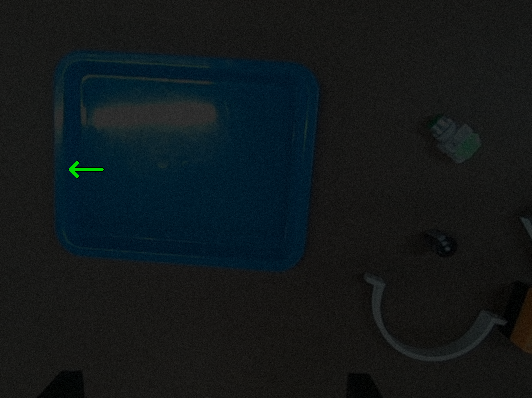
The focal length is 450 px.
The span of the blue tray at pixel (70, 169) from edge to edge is 0.334 m.
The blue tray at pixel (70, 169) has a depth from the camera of 0.589 m.
